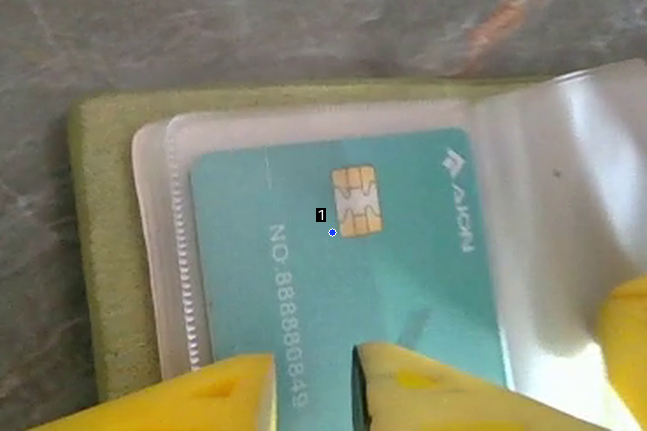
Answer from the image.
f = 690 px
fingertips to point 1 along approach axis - 1 inch
